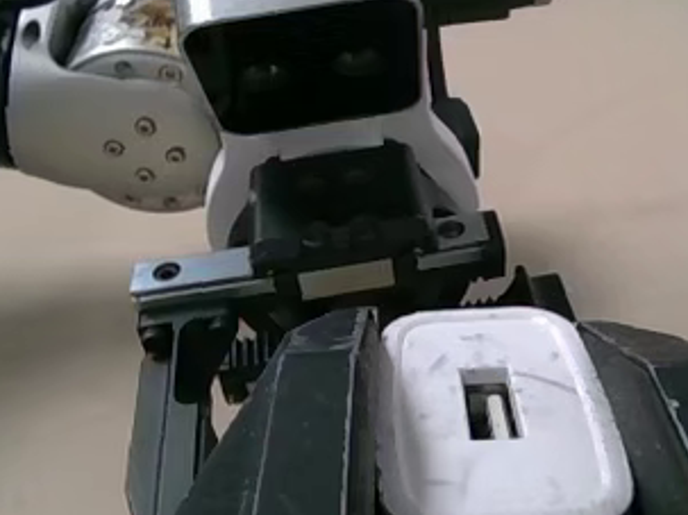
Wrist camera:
(1) What's the distance between the white charger at <498, 438> and the point at <598, 355>? Answer in millimetres. Just the number.
Solution: 17
(2) What's the distance between the point at <371, 182> and the point at <255, 73>? Answer in millimetres. Just the number.
Solution: 34
(3) What's the distance between the point at <434, 318> and the point at <659, 495>? Answer in millimetres. Just the number.
Solution: 32
(4) What's the distance between the point at <652, 479> and the point at <498, 482>? Answer in millimetres. Just the number.
Solution: 12
(5) please estimate depth for the white charger at <498, 438>
Answer in millimetres. Just the number.
Solution: 77
(6) Give me the depth of the point at <498, 482>. Answer in millimetres. Just the number.
Solution: 73
(7) Which one is more in the foreground, the point at <598, 355> or the point at <255, 73>?
Solution: point at <598, 355>
